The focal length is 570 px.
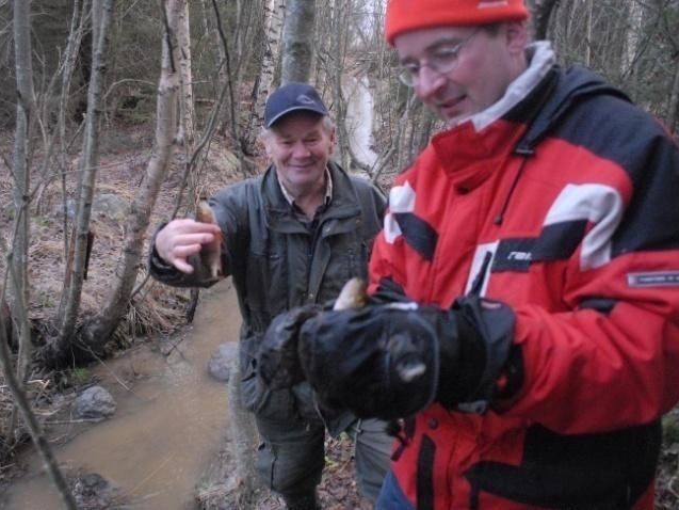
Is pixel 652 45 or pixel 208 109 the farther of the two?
pixel 208 109

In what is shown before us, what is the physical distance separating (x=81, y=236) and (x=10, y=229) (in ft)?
11.2

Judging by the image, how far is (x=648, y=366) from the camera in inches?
43.3

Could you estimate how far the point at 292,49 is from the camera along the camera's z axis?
3.18 m

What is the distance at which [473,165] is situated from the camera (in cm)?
139

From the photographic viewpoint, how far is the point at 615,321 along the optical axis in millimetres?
1113

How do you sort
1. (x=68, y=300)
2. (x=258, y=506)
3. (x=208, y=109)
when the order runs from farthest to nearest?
(x=208, y=109) → (x=68, y=300) → (x=258, y=506)

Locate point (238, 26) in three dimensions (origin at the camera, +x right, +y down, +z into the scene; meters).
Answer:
(-0.94, -2.12, 5.26)

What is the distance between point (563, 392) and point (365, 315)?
409 millimetres

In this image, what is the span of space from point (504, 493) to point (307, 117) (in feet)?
6.10

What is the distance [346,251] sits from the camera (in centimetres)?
269

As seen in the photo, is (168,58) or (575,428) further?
(168,58)

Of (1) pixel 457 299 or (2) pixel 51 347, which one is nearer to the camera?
(1) pixel 457 299

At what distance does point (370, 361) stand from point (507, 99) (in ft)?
2.24

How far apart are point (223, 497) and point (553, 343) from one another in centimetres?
391

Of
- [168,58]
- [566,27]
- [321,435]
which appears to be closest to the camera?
[321,435]

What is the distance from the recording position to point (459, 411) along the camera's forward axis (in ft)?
4.39

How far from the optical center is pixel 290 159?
105 inches

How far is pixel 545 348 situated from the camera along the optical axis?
3.61 ft

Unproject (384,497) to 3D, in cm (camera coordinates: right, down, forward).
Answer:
(14, 78, 183)

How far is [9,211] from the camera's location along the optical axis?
8541mm

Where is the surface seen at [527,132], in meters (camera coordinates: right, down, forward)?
(0.43, -0.28, 1.33)

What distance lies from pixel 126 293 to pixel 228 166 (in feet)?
19.2
